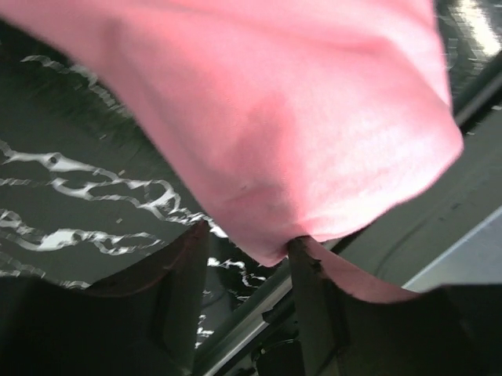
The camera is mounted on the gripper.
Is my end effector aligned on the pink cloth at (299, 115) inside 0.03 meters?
No.
